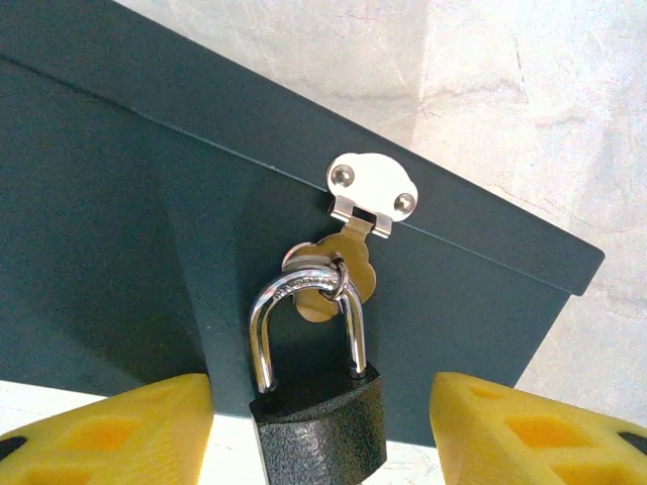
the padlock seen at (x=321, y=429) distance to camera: 0.084 m
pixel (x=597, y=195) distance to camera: 0.283 m
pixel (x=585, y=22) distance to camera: 0.239 m
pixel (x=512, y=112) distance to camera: 0.241 m
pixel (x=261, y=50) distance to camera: 0.189 m
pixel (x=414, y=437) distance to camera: 0.117 m
